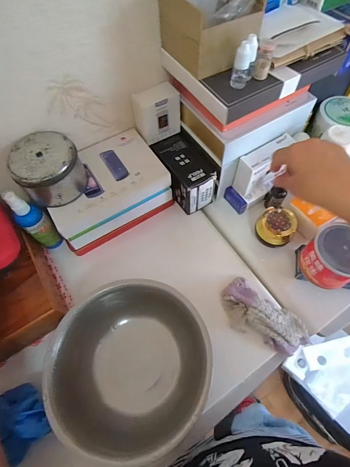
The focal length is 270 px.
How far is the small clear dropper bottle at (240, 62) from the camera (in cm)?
34.4
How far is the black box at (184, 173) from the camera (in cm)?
50.2
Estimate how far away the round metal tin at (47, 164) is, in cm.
39.7
